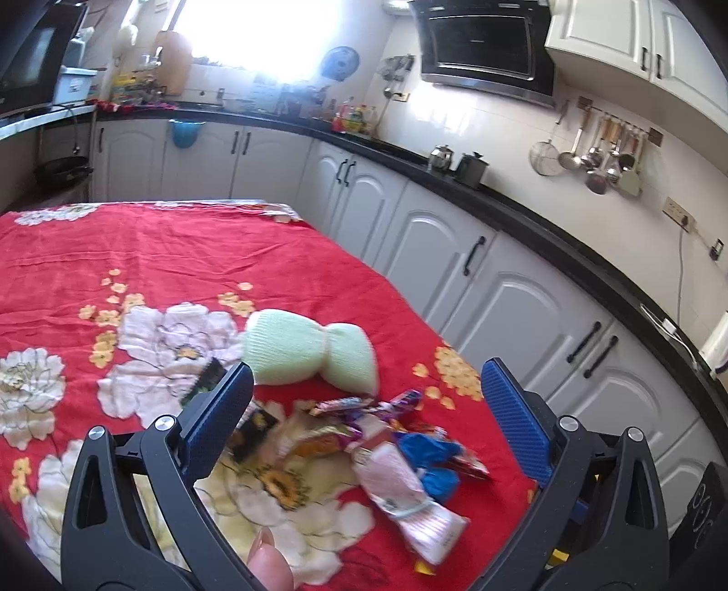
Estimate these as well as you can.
Measured from the camera, the spot at column 165, row 408 is sixteen centimetres away.
From the look of it, the spot at column 240, row 341 is twenty-six centimetres from the camera.
In camera coordinates, the spot at column 226, row 323 has a depth of twenty-seven centimetres.
